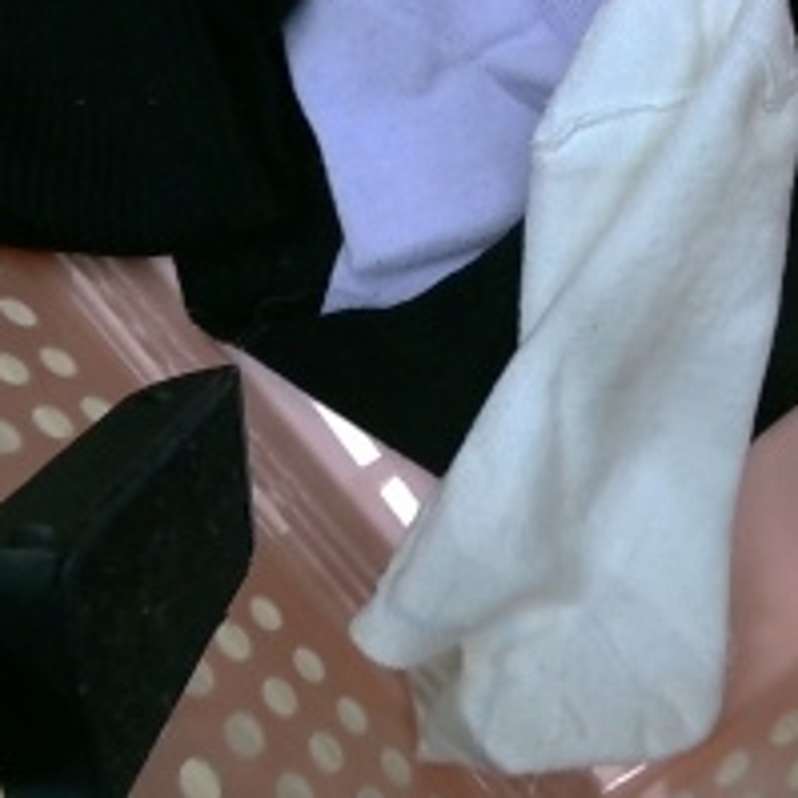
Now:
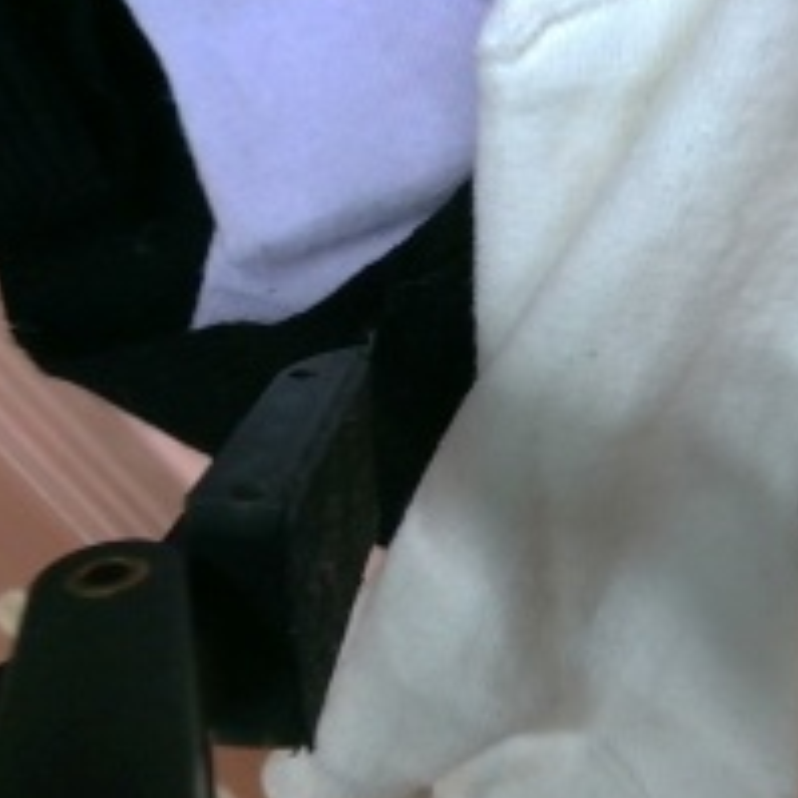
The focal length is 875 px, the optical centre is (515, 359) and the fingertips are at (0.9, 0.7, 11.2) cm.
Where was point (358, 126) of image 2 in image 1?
[447, 185]
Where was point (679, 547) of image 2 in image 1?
[647, 469]
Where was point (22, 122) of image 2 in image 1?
[226, 171]
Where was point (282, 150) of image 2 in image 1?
[395, 199]
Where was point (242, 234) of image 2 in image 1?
[365, 252]
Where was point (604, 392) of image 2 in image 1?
[601, 352]
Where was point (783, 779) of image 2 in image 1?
[713, 640]
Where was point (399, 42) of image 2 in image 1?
[477, 134]
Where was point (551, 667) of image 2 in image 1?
[557, 548]
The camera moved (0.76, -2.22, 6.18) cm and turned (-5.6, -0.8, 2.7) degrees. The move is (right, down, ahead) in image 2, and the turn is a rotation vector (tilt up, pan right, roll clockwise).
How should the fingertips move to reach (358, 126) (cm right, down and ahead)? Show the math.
In image 1: (447, 185)
Lens distortion: small
Corrected for the turn = (447, 185) rotated by (5.6, 0.8, -2.7) degrees = (447, 98)
Parallax in x = 447 - 358 = 89 px
Pixels from centre = 447 - 515 = -68 px
Depth = (focal length · move right - pixels from centre · move ahead) / parallax = (875 · 0.76 - (-68) · 6.18) / 89 = (665 - (-420.24)) / 89 = 1085.24 / 89 = 12.2 cm
Right of the camera = (x - centre x) · depth / focal length = (358 - 515) · 12.2 / 875 = -2.2 cm
Down from the camera = (y - centre y) · depth / focal length = (126 - 359) · 12.2 / 875 = -3.2 cm
Offset = (right, down, depth) - fingertips = (-2.2, -3.2, 12.2) - (0.9, 0.7, 11.2) = (-3.1, -3.9, 1.0) cm
Would the fingertips close on that exact spot? no
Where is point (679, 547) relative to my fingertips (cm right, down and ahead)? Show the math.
In image 1: (647, 469)
Lens distortion: small
Corrected for the turn = (647, 469) rotated by (5.6, 0.8, -2.7) degrees = (662, 377)
Parallax in y = 377 - 547 = -170 px
Pixels from centre = 377 - 359 = 18 px
Depth = (focal length · move down - pixels from centre · move ahead) / parallax = (875 · (-2.22) - 18 · 6.18) / (-170) = (-1942.5 - 111.24) / (-170) = -2053.74 / (-170) = 12.1 cm
Right of the camera = (x - centre x) · depth / focal length = (679 - 515) · 12.1 / 875 = 2.3 cm
Down from the camera = (y - centre y) · depth / focal length = (547 - 359) · 12.1 / 875 = 2.6 cm
Offset = (right, down, depth) - fingertips = (2.3, 2.6, 12.1) - (0.9, 0.7, 11.2) = (1.4, 1.9, 0.9) cm
Would the fingertips close on that exact spot? no
